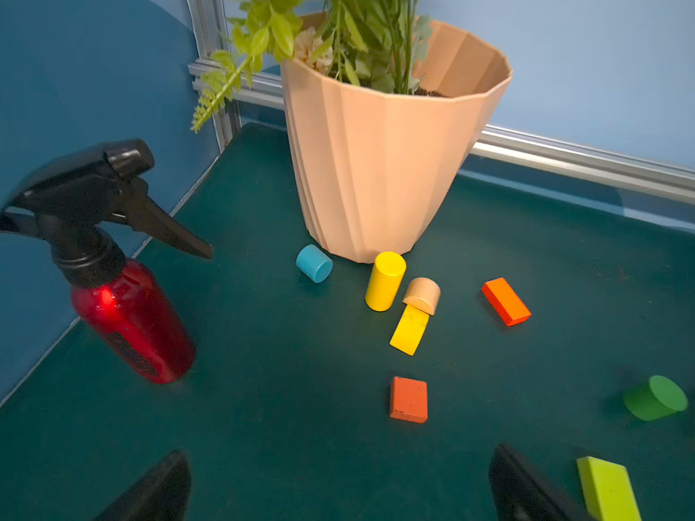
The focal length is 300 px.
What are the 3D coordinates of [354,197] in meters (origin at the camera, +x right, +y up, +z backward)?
(0.006, 0.051, -0.273)

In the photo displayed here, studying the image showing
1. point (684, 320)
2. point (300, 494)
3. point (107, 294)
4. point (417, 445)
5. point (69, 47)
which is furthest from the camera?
point (684, 320)

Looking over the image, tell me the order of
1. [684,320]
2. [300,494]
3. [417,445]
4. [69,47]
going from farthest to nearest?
1. [684,320]
2. [69,47]
3. [417,445]
4. [300,494]

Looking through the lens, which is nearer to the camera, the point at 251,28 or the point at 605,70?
the point at 251,28

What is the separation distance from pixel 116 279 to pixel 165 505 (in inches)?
5.85

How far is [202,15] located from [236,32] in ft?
0.951

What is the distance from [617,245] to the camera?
43.0 centimetres

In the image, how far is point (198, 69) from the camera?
405 millimetres

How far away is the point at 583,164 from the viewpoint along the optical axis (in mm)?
403

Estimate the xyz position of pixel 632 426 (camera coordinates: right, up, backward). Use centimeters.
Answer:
(25.9, -14.1, -27.2)

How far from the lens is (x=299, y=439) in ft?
0.761

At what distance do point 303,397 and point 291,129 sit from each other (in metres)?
0.218

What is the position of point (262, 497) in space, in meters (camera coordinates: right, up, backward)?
(-0.062, -0.161, -0.206)

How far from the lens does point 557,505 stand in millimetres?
67

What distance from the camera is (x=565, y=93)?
1.322ft

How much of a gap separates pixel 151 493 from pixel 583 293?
0.444m

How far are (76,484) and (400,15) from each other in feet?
1.257

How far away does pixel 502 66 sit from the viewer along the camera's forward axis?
0.853ft

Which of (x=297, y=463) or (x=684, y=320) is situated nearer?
(x=297, y=463)

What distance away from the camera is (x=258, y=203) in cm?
39.7

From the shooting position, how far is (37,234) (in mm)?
149

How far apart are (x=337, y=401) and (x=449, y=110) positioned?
0.227 metres

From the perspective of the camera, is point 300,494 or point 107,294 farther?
point 300,494
